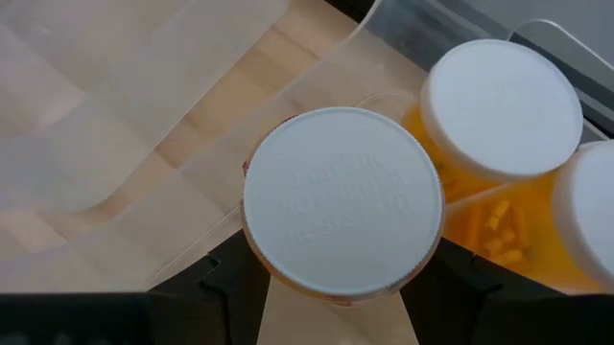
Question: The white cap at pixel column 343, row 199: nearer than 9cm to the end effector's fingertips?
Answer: Yes

